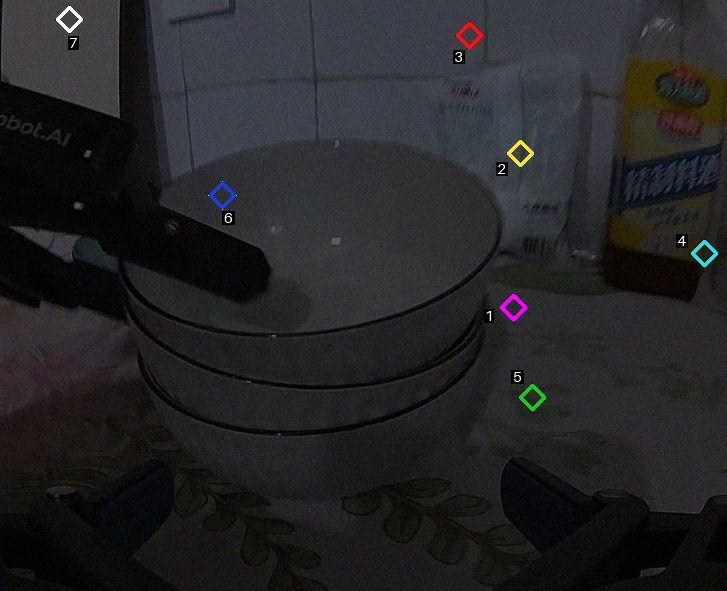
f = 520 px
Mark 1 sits 31 cm from the camera.
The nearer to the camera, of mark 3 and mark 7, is mark 3.
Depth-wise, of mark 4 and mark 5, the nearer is mark 5.
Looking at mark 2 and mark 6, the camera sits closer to mark 6.
